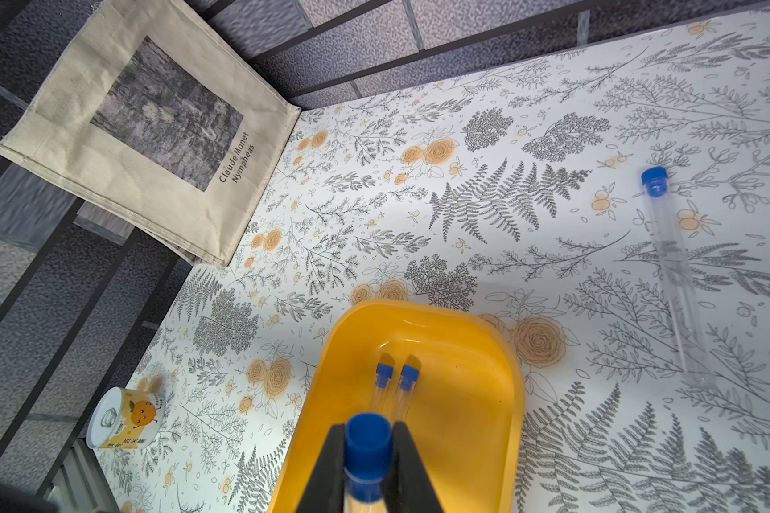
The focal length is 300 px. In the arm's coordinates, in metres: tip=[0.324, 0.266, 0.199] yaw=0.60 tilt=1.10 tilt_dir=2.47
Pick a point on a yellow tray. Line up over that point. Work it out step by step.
Yellow tray: at (463, 440)
Going straight down, the gripper lands at: (485, 459)
Error right in the image ≈ -0.014 m
Error up in the image ≈ 0.012 m
Image right, in the arm's axes = (cos(yaw), sin(yaw)) = (cos(0.60), sin(0.60)) = (0.825, 0.565)
Image up, in the arm's axes = (-sin(yaw), cos(yaw)) = (-0.565, 0.825)
Move = error right · image right + error up · image up = -0.014 · (0.825, 0.565) + 0.012 · (-0.565, 0.825) = (-0.018, 0.002) m
Target = tip + move = (0.324, 0.266) + (-0.018, 0.002) = (0.306, 0.268) m
Distance to move = √((-0.018)² + 0.002²) = 0.018 m
Lined up already (within 0.02 m)? 0.018 < 0.02, so yes
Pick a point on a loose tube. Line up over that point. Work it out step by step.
Loose tube: at (673, 259)
Going straight down, the gripper lands at: (485, 459)
Error right in the image ≈ 0.161 m
Error up in the image ≈ 0.120 m
Image right, in the arm's axes = (cos(yaw), sin(yaw)) = (cos(0.60), sin(0.60)) = (0.825, 0.565)
Image up, in the arm's axes = (-sin(yaw), cos(yaw)) = (-0.565, 0.825)
Move = error right · image right + error up · image up = 0.161 · (0.825, 0.565) + 0.120 · (-0.565, 0.825) = (0.065, 0.190) m
Target = tip + move = (0.324, 0.266) + (0.065, 0.190) = (0.389, 0.456) m
Distance to move = √(0.065² + 0.190²) = 0.201 m
Lined up already (within 0.02 m)? 0.201 ≥ 0.02, so no
